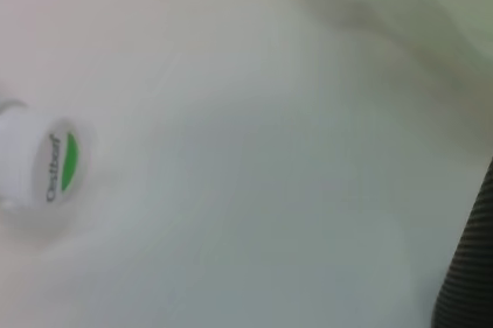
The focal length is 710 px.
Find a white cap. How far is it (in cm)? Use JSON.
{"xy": [33, 167], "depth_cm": 22.6}
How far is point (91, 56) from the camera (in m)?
0.30
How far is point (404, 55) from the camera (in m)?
0.31
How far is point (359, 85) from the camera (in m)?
0.30
